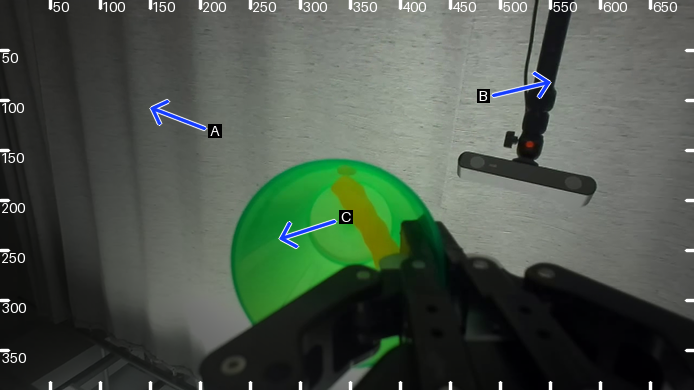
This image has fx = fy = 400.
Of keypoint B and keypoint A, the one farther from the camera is keypoint A.
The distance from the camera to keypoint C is 190 millimeters.
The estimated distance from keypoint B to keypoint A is 1167 millimeters.
